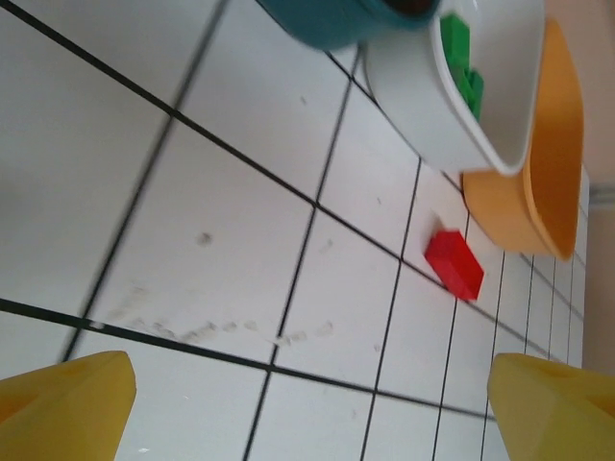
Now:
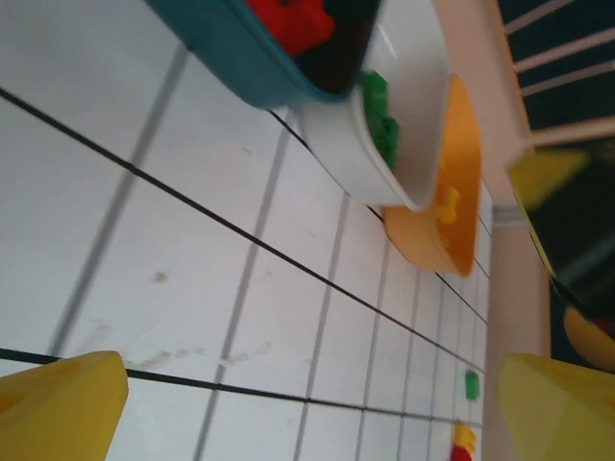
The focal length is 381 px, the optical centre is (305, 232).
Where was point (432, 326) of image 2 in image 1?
[520, 318]
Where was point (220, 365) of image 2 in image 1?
[275, 344]
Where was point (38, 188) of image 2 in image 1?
[66, 128]
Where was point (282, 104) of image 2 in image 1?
[345, 41]
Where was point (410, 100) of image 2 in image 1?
[495, 51]
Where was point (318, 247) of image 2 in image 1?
[387, 217]
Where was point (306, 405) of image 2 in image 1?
[373, 397]
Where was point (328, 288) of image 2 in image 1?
[399, 266]
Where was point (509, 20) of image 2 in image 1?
out of view
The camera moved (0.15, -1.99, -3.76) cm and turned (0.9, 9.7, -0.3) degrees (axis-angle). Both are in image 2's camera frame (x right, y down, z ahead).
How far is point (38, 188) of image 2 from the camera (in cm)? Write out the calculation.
In image 1: (66, 128)
Lens distortion: small
With the camera's turn undone = (66, 128) rotated by (-0.9, -9.7, 0.3) degrees = (-34, 119)
Disparity in x = -34 - 38 = -72 px
Pixels from centre = -34 - 305 = -339 px
Depth = (focal length * move right - pixels from centre * move ahead) / disparity = (381 * 0.15 - (-339) * (-3.76)) / (-72) = (57.15 - 1274.64) / (-72) = -1217.49 / (-72) = 16.9 cm
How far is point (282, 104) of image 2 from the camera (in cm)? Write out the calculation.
In image 1: (345, 41)
Lens distortion: small
With the camera's turn undone = (345, 41) rotated by (-0.9, -9.7, 0.3) degrees = (281, 49)
Disparity in y = 49 - 104 = -55 px
Pixels from centre = 49 - 232 = -183 px
Depth = (focal length * move down - pixels from centre * move ahead) / disparity = (381 * (-1.99) - (-183) * (-3.76)) / (-55) = (-758.19 - 688.08) / (-55) = -1446.27 / (-55) = 26.3 cm
